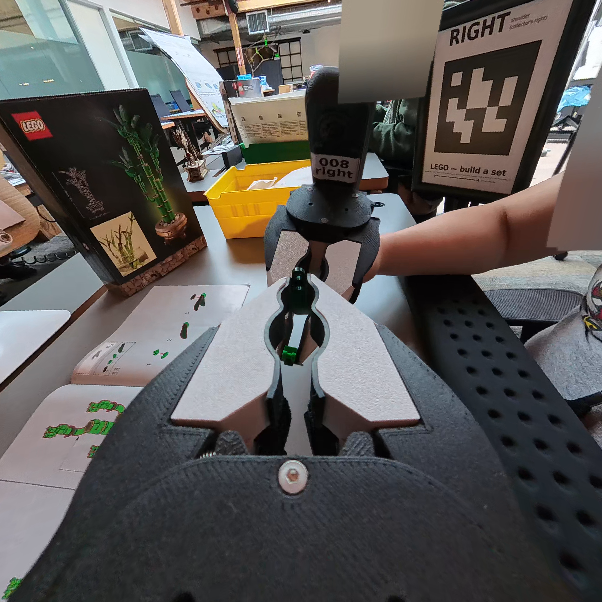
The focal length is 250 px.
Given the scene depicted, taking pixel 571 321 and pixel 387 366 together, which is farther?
pixel 571 321

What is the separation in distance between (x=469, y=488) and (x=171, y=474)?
0.199ft

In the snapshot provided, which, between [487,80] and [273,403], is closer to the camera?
[273,403]

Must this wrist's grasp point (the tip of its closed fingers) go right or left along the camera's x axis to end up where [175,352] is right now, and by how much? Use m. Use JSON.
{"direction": "left", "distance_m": 0.159}

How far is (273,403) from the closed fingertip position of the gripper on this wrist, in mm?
92

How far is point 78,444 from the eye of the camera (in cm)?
24.3

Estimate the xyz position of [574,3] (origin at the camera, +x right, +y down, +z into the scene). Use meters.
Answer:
(0.359, -0.391, 0.332)

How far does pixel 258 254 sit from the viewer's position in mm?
504

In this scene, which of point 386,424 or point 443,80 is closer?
point 386,424

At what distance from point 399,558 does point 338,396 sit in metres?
0.033

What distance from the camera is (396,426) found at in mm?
63

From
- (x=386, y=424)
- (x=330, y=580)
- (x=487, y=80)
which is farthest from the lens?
(x=487, y=80)

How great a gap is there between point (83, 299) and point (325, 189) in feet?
1.518

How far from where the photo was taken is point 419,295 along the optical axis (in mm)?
336

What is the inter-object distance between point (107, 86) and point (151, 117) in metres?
6.616

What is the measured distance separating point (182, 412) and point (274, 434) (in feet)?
0.644

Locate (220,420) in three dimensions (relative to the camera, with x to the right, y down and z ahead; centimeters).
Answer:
(-2.0, 3.0, 6.4)

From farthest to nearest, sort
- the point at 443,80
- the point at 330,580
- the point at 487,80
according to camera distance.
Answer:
the point at 443,80 > the point at 487,80 > the point at 330,580

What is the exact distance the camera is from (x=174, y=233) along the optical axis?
0.474m

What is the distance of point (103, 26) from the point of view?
470.1 cm

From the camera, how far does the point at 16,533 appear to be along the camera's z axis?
0.652 feet

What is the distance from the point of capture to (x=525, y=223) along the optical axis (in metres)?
0.313

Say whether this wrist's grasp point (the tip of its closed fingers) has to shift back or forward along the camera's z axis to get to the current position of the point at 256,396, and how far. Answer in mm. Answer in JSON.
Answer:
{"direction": "back", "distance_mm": 83}

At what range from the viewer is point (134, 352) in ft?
1.063

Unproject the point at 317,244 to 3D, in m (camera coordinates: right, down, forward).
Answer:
(0.015, -0.049, 0.220)

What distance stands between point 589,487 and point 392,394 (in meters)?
0.224

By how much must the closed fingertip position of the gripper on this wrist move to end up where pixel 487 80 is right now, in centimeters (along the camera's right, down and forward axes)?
(32.6, -37.0, 28.8)
